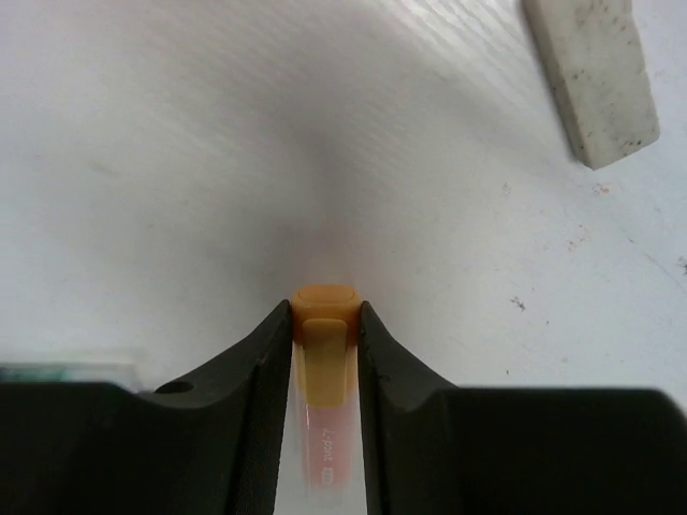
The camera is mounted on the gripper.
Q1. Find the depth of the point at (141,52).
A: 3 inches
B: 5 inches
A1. B

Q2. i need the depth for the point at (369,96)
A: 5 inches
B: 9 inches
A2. A

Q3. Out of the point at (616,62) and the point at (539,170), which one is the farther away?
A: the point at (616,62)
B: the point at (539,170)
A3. B

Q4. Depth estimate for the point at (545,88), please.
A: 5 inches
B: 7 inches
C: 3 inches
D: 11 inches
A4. A

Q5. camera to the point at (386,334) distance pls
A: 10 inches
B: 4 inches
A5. B

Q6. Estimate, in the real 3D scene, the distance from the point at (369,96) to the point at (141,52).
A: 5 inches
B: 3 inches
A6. B

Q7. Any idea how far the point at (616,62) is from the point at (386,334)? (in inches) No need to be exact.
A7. 4 inches

